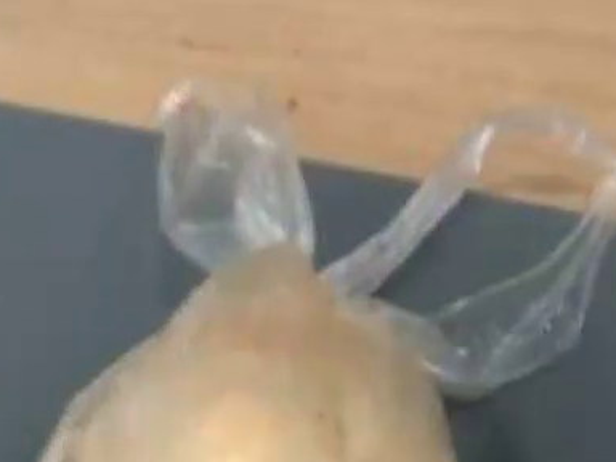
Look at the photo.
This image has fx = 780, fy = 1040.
The surface at [87, 64] is it farther from camera than the surface at [162, 408]? (yes/no)
yes
how about the surface at [68, 212], is it farther than 150 millimeters from the camera
(yes/no)
yes
Find the depth of the surface at [114, 312].
I'd estimate 196 millimeters.
